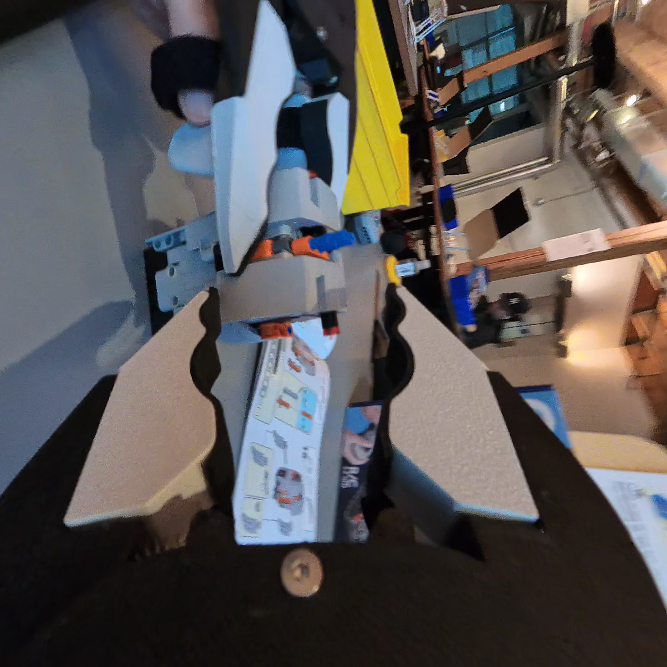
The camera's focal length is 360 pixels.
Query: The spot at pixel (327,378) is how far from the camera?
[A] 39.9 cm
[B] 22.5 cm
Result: A
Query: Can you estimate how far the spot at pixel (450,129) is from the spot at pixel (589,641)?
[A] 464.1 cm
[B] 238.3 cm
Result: A
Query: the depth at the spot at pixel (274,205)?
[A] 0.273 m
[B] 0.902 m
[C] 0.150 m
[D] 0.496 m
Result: C
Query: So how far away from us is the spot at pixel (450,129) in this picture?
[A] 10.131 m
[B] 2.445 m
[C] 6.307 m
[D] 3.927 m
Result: D
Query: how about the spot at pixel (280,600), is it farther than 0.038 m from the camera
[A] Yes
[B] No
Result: A
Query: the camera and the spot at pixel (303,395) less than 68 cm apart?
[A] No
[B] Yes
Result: B
